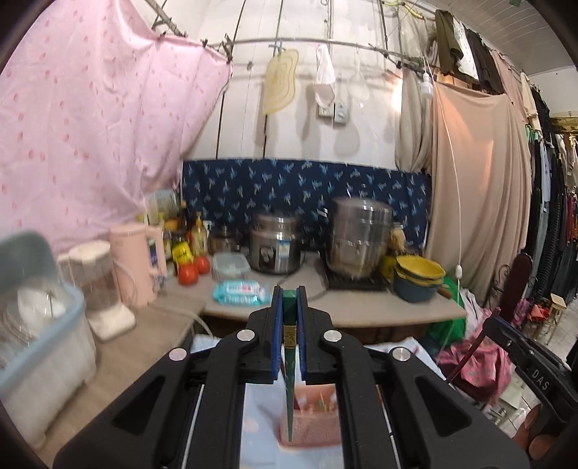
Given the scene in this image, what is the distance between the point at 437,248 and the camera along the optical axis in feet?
3.53

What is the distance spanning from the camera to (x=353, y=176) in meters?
1.13

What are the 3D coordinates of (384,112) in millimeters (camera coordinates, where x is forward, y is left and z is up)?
(1150, -595, 763)

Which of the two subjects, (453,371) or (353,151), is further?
(353,151)

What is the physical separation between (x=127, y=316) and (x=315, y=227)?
1.00 meters

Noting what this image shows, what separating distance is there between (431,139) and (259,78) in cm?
107.5

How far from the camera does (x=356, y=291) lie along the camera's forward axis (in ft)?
2.91

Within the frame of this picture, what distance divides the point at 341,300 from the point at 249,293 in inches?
13.91

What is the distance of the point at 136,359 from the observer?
1.182 ft

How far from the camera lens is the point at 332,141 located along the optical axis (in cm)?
120.1

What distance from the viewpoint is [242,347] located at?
7.1 centimetres

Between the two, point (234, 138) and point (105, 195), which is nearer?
point (105, 195)

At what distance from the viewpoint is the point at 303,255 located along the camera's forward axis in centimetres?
127.4

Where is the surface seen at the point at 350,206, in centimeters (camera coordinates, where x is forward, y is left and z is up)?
(83.8, -23.6, 10.7)

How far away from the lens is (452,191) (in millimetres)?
974

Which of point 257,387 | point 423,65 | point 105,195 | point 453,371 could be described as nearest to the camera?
point 257,387

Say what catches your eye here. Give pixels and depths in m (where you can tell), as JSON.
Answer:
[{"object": "pink basket", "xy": [313, 415], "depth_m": 0.236}, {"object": "green chopstick", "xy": [289, 364]}]

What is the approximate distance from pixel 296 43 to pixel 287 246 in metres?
1.27
